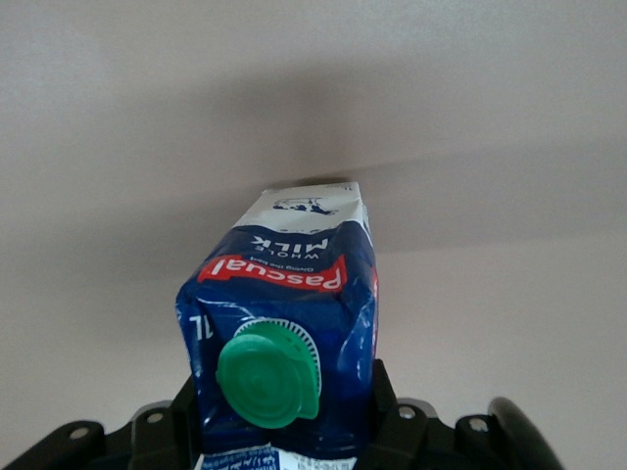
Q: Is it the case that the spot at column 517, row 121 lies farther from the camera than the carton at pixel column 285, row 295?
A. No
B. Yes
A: B. Yes
